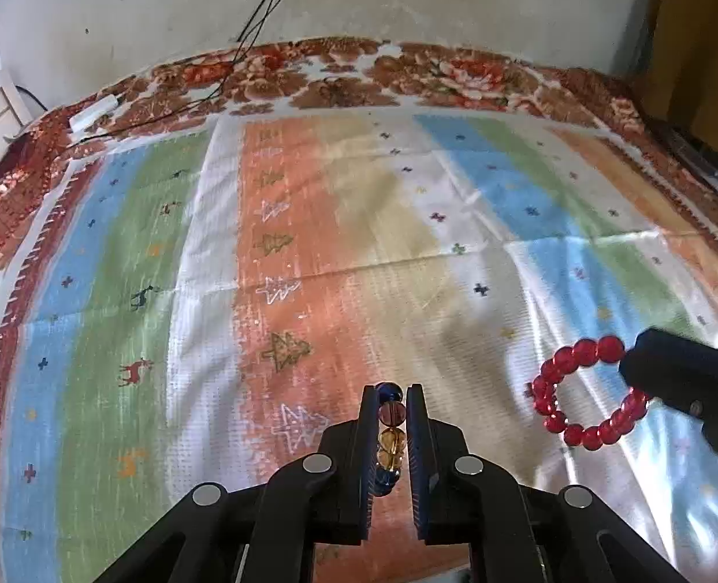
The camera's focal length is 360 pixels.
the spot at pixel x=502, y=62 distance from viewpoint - 812 millimetres
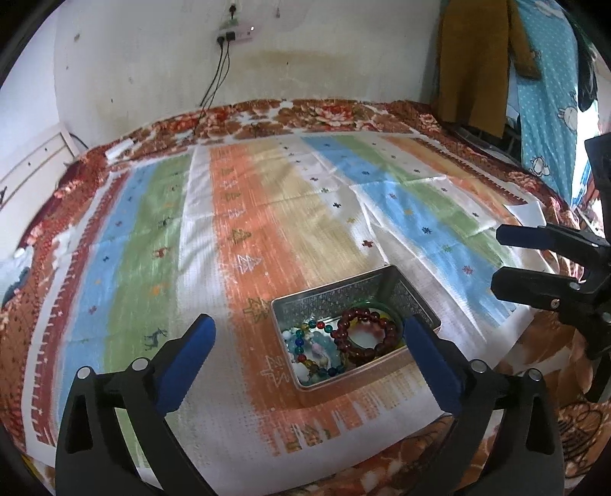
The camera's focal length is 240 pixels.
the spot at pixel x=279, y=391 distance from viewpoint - 202 millimetres
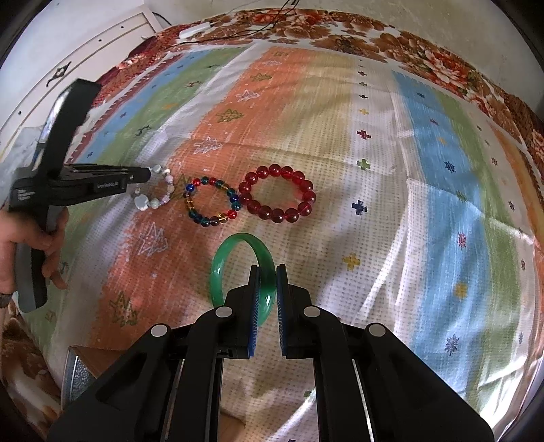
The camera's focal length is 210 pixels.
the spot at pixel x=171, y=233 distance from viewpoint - 196 millimetres
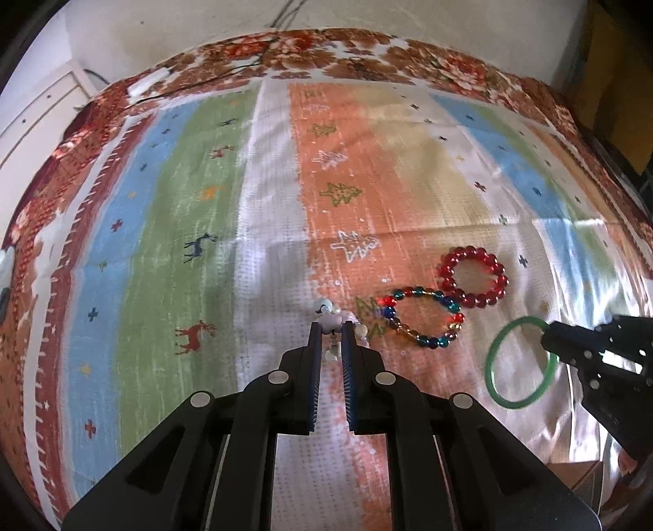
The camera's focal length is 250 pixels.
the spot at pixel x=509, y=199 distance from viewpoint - 273 millimetres
